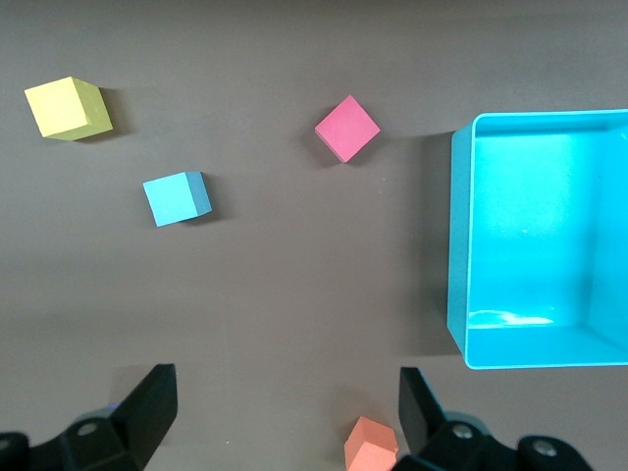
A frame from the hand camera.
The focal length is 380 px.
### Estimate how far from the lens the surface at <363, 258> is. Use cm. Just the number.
56.9

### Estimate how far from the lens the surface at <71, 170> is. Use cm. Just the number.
54.9

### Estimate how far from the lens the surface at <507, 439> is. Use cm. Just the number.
62.0

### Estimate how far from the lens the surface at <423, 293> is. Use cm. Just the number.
57.8

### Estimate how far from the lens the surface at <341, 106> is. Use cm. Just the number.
48.3

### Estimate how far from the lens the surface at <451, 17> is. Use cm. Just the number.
51.1

